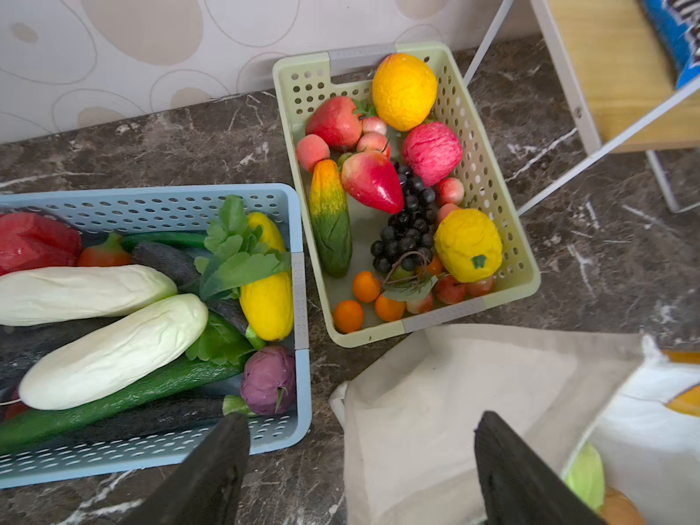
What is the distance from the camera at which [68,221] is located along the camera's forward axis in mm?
300

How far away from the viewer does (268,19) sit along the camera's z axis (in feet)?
1.174

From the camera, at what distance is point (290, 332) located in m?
0.303

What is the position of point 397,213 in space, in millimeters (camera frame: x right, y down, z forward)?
(55, -53, 336)

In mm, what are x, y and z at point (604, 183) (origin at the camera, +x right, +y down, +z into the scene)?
(369, -106, 409)

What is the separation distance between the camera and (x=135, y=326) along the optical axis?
0.241 m

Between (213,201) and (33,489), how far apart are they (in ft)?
0.965

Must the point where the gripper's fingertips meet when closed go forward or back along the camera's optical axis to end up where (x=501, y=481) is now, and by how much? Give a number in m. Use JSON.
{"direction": "back", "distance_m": 0.017}

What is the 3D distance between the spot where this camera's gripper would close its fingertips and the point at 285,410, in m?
0.203

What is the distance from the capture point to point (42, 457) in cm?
24.1

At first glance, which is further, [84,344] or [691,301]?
[691,301]

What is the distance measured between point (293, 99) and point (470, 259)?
10.77 inches

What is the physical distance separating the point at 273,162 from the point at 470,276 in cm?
27.4

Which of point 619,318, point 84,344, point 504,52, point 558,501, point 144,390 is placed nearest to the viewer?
point 558,501

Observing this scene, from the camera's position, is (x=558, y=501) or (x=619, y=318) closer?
(x=558, y=501)

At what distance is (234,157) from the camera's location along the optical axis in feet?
1.254

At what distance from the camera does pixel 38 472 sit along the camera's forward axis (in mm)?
214

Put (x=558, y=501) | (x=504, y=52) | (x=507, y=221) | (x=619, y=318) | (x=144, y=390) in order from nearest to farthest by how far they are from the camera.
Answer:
(x=558, y=501), (x=144, y=390), (x=507, y=221), (x=619, y=318), (x=504, y=52)

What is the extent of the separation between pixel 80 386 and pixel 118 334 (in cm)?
3.9

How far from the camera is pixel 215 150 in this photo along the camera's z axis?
0.383 metres

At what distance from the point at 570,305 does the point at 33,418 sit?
545 mm

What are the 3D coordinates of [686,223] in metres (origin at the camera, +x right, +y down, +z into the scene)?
(0.481, -0.052, 0.399)

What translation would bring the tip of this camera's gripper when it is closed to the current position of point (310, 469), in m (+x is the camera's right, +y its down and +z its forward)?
(-0.042, 0.142, 0.200)

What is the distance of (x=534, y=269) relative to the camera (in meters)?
0.276

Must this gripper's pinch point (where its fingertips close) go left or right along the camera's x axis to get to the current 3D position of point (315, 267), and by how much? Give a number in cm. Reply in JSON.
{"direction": "left", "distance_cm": 3.4}

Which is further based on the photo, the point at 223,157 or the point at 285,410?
the point at 223,157

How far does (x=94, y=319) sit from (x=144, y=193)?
0.113m
